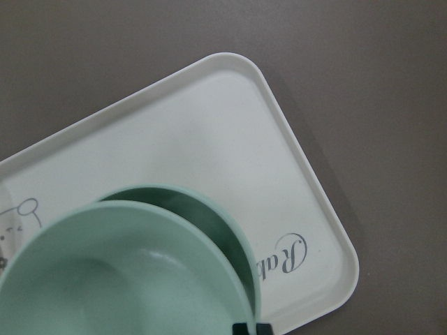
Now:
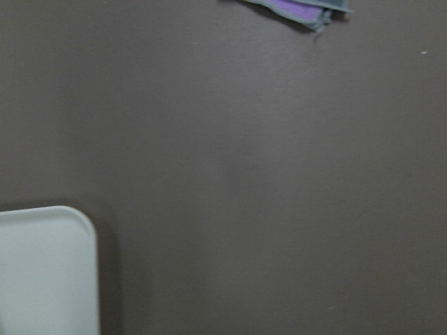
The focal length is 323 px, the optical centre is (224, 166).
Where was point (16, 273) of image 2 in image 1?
[188, 145]
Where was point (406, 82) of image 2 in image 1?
out of view
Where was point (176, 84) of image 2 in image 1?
out of view
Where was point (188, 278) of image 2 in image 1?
[367, 83]
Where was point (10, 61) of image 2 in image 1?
out of view
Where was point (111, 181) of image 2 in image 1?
[246, 21]
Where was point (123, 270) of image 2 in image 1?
[296, 101]
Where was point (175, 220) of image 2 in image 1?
[329, 34]
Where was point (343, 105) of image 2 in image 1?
out of view
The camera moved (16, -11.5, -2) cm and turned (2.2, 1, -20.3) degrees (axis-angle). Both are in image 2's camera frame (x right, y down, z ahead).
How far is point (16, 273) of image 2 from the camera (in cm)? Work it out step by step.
In image 1: (188, 145)
Lens distortion: small
Without the rotation = (188, 145) rotated by (-2.2, -1, 20.3) degrees = (190, 145)
Disparity in x = 190 - 16 = 174 px
Pixels from centre = 190 - 224 = -34 px
Depth = (focal length · move right - pixels from centre · move ahead) / disparity = (323 · 16 - (-34) · (-2)) / 174 = (5168 - 68) / 174 = 5100 / 174 = 29.3 cm
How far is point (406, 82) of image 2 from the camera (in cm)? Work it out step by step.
In image 1: out of view, so can't triangulate
Depth ≈ 31.1 cm
